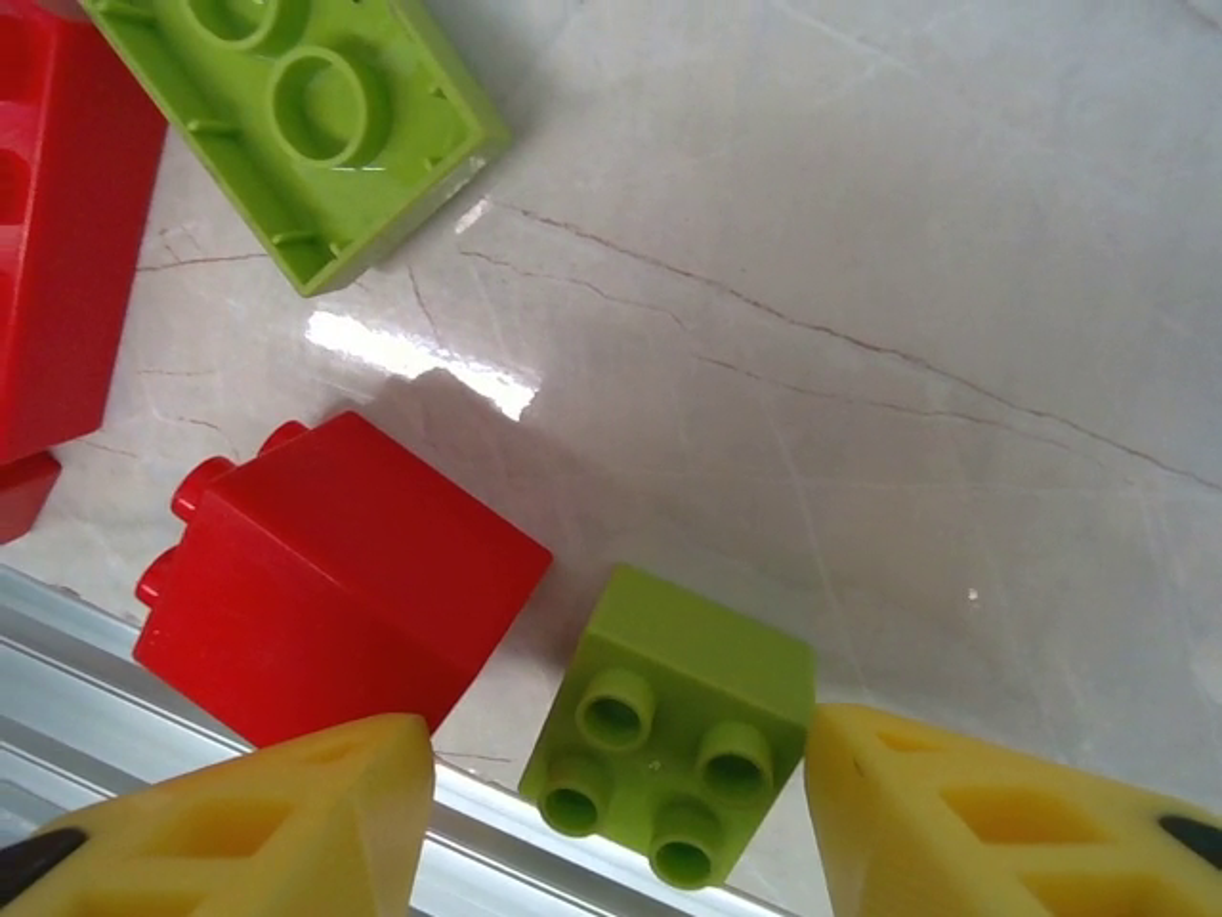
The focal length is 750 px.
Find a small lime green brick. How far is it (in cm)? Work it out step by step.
Pixel: (673, 726)
Opposite edges: (625, 846), (730, 609)
Apparent size = √((730 − 625)² + (846 − 609)²) = 259 px
Actual size ≈ 3.5 cm
Depth = focal length × actual size / apparent size = 750 × 3.5 / 259 = 10.1 cm
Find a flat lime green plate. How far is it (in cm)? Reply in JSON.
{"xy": [306, 115], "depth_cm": 9.0}
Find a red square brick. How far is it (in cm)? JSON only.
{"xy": [344, 593], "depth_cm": 8.6}
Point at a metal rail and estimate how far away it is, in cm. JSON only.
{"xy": [77, 650], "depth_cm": 14.7}
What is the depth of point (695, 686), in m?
0.093
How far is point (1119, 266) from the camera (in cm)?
8.4
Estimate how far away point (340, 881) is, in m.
0.065
